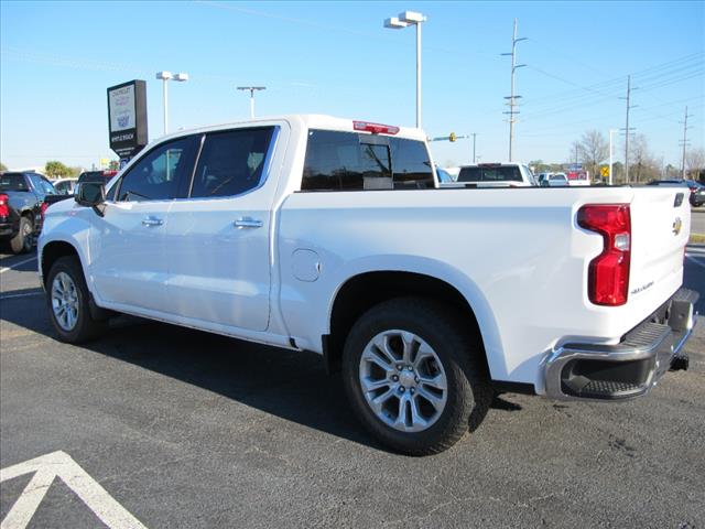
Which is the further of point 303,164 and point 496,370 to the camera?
point 303,164

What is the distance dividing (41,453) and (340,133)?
9.24 feet

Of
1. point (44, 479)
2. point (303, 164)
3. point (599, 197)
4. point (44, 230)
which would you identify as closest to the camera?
point (599, 197)

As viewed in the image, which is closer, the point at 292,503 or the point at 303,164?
the point at 292,503

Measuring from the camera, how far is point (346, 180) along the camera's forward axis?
4.43m

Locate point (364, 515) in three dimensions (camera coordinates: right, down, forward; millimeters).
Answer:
(54, 1179, 2930)

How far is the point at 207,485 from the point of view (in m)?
3.25

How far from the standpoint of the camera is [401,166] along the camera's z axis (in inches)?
199

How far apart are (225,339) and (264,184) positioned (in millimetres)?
2546

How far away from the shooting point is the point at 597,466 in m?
3.32

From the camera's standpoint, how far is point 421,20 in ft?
74.9

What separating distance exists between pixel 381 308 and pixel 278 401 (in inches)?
52.6

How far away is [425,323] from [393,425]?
66 cm

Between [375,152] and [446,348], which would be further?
[375,152]

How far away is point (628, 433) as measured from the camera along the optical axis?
3.71 metres

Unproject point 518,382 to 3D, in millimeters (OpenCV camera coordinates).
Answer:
(821, 586, 3082)

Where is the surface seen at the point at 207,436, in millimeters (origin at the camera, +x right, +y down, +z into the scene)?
(-897, 1067, 3855)

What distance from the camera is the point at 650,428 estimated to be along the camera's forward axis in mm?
3783

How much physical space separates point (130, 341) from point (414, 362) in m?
3.77

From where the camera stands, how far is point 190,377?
504cm

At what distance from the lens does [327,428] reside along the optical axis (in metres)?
3.94

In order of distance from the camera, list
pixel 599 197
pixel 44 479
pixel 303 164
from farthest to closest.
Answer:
pixel 303 164 > pixel 44 479 > pixel 599 197

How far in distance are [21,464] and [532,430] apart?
3023 mm
